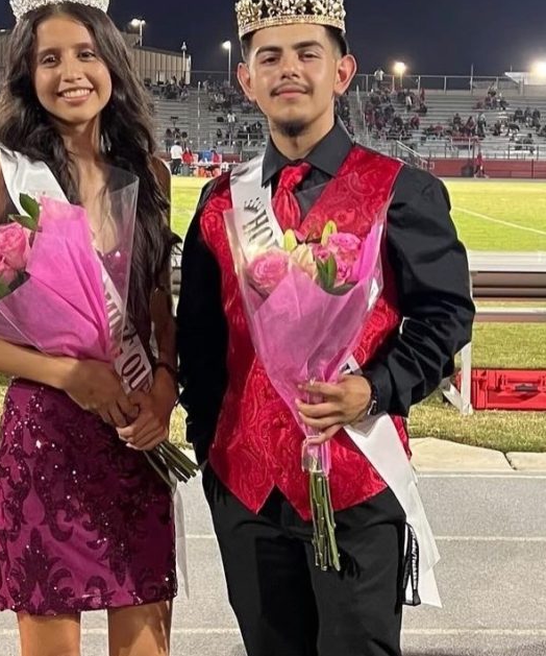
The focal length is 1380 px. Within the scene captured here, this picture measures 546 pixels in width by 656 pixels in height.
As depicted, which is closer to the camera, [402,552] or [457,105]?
[402,552]

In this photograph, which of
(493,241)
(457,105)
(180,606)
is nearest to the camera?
(180,606)

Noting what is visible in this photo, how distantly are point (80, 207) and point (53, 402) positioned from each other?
0.39m

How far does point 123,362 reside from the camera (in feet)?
8.81

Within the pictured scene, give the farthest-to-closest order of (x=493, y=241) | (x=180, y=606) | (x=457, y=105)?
(x=457, y=105)
(x=493, y=241)
(x=180, y=606)

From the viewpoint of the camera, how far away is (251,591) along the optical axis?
9.09ft

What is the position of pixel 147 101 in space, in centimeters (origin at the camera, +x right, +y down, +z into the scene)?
(-26, -47, 284)

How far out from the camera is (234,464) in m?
2.72

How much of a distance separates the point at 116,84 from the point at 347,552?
105 cm

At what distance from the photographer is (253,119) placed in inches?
2255

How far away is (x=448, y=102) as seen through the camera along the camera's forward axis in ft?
201

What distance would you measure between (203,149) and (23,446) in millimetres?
51488

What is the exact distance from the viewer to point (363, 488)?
2.66 meters

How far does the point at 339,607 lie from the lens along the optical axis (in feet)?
8.70

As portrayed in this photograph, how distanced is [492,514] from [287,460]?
381 centimetres

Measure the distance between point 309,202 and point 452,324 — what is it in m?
0.36

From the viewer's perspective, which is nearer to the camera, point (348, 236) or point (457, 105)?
point (348, 236)

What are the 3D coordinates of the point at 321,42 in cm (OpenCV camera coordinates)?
(9, -55, 267)

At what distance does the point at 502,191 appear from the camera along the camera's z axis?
43.3 m

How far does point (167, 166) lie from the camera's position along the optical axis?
119 inches

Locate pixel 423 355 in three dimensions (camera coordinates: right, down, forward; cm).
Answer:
(29, 5, 266)

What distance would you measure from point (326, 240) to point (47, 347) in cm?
58

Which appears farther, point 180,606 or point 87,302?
point 180,606
